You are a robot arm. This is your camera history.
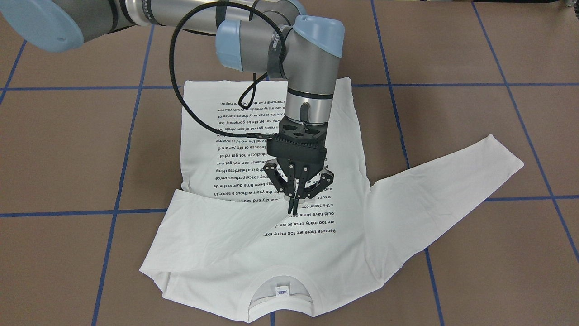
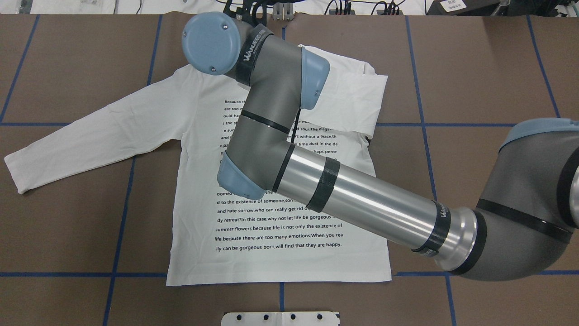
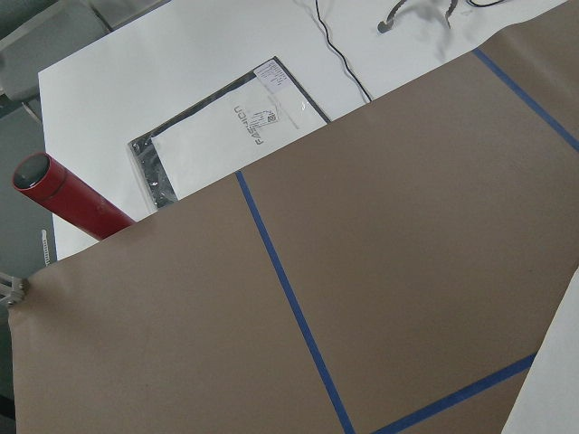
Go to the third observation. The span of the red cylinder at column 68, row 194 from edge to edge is 6.0 centimeters.
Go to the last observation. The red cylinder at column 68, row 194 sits 59.1 centimeters from the camera.
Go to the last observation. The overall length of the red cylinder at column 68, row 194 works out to 16.3 centimeters.
